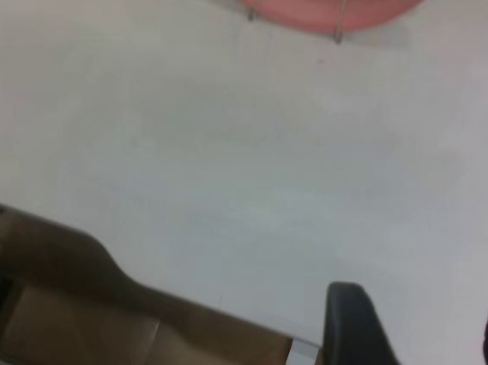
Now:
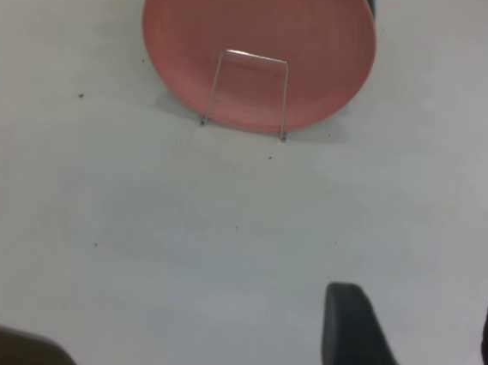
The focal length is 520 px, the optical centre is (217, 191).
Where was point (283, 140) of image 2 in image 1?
[338, 42]
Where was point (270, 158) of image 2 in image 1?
[322, 62]
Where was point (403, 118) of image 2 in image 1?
[475, 24]
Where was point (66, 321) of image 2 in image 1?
[105, 219]
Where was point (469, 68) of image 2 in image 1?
out of view
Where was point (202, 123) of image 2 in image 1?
[251, 18]
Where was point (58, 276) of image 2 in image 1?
[98, 174]
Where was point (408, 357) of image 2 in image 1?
[440, 281]
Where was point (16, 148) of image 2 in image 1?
[55, 36]
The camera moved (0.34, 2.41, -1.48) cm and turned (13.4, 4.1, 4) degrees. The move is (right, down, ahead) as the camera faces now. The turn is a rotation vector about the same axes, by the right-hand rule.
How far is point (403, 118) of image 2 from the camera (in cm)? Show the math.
In image 1: (475, 24)
Lens distortion: small
With the camera's turn undone = (475, 24) rotated by (-13.4, -4.1, -4) degrees = (412, 139)
Disparity in y = 139 - 118 = 21 px
Pixels from centre = 139 - 191 = -52 px
Depth = (focal length * move down - pixels from centre * move ahead) / disparity = (520 * 2.41 - (-52) * (-1.48)) / 21 = (1253.2 - 76.96) / 21 = 1176.24 / 21 = 56.0 cm
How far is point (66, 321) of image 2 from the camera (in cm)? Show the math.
In image 1: (105, 219)
Lens distortion: small
With the camera's turn undone = (105, 219) rotated by (-13.4, -4.1, -4) degrees = (66, 356)
Disparity in y = 356 - 321 = 35 px
Pixels from centre = 356 - 191 = 165 px
Depth = (focal length * move down - pixels from centre * move ahead) / disparity = (520 * 2.41 - 165 * (-1.48)) / 35 = (1253.2 - (-244.2)) / 35 = 1497.4 / 35 = 42.8 cm
